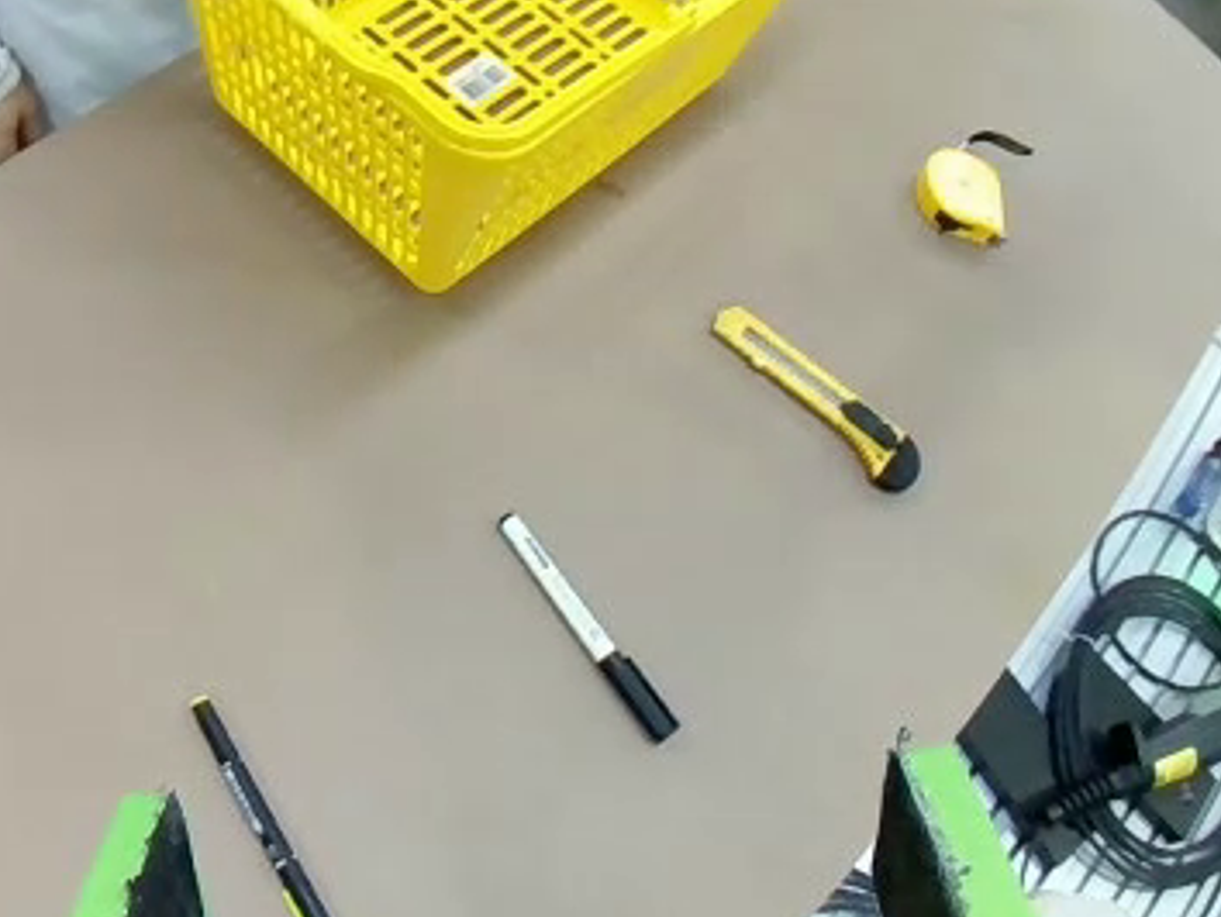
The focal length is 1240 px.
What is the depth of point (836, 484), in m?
0.682
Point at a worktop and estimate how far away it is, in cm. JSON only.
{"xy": [39, 474], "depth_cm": 60.6}
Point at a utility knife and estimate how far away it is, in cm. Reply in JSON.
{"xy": [819, 401], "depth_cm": 69.3}
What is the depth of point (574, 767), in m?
0.593
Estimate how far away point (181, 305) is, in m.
0.659
